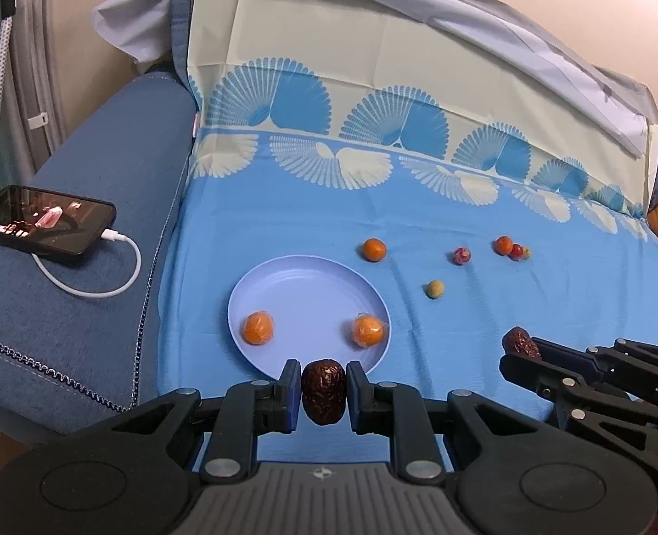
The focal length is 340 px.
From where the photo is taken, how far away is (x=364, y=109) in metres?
0.710

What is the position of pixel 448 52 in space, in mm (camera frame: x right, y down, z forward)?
(279, -506, 645)

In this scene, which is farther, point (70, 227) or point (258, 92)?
point (258, 92)

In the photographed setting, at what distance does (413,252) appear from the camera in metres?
0.572

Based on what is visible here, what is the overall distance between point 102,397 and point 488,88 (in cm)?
94.5

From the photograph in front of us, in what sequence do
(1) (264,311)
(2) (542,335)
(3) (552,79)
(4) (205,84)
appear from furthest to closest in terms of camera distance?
(3) (552,79) > (4) (205,84) > (2) (542,335) > (1) (264,311)

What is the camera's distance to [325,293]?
1.519 ft

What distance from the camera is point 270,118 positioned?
26.59 inches

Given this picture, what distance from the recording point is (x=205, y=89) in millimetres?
607

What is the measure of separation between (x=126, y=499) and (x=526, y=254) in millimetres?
736

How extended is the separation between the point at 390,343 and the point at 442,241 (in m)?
0.265

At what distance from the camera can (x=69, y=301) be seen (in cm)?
21.8

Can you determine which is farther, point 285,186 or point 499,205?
point 499,205

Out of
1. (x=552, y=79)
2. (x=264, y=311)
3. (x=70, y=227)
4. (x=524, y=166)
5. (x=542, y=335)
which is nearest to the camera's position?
(x=70, y=227)

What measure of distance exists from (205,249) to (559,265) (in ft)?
2.366

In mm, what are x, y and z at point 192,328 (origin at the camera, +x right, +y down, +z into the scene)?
(-164, 72, 382)

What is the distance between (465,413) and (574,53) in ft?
3.627

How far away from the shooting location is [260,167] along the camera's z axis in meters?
0.666

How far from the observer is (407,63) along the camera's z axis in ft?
2.153

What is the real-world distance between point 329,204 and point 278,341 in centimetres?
30.9

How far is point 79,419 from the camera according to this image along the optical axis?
0.184 meters

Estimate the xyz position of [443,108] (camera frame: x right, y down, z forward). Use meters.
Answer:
(0.278, -0.389, 0.732)

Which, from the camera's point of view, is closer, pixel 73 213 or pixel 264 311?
pixel 73 213
